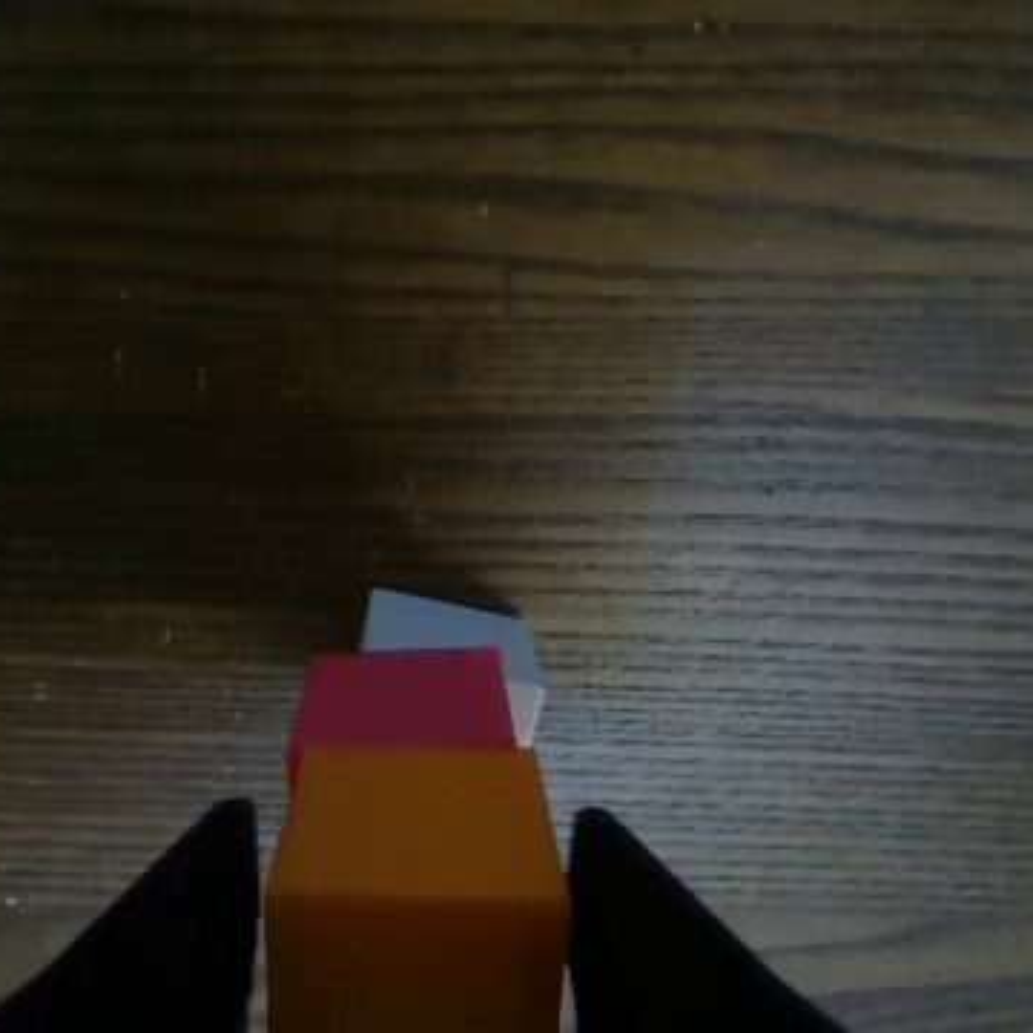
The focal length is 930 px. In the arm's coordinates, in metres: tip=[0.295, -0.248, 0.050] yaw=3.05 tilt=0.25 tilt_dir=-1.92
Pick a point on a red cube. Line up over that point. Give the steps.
Red cube: pixel (403, 704)
Where the gripper would land: (401, 863)
Offset right in the picture: about 0.000 m
Offset up in the picture: about 0.010 m
Picture right, in the arm's axes = (cos(yaw), sin(yaw)) = (cos(3.05), sin(3.05)) = (-0.996, 0.091)
Picture up, in the arm's axes = (-sin(yaw), cos(yaw)) = (-0.091, -0.996)
Move = offset right * picture right + offset up * picture up = 0.000 * (-0.996, 0.091) + 0.010 * (-0.091, -0.996) = (-0.001, -0.010) m
New position = tip + move = (0.295, -0.248) + (-0.001, -0.010) = (0.294, -0.258) m
Distance to move = sqrt((-0.001)^2 + (-0.010)^2) = 0.010 m
Lined up already (within 0.02 m)? 0.010 < 0.02, so yes
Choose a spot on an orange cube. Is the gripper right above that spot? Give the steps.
Orange cube: pixel (417, 882)
Where the gripper would land: (401, 863)
Offset right in the picture: about 0.001 m
Offset up in the picture: about 0.009 m (measured in the arm's xy plane; from this camera angle, the point appears below the landing spot)
Picture right, in the arm's axes = (cos(yaw), sin(yaw)) = (cos(3.05), sin(3.05)) = (-0.996, 0.091)
Picture up, in the arm's axes = (-sin(yaw), cos(yaw)) = (-0.091, -0.996)
Move = offset right * picture right + offset up * picture up = 0.001 * (-0.996, 0.091) + 0.009 * (-0.091, -0.996) = (-0.002, -0.009) m
New position = tip + move = (0.295, -0.248) + (-0.002, -0.009) = (0.293, -0.257) m
Distance to move = sqrt((-0.002)^2 + (-0.009)^2) = 0.009 m
Lined up (within 0.02 m)? 0.009 < 0.02, so yes
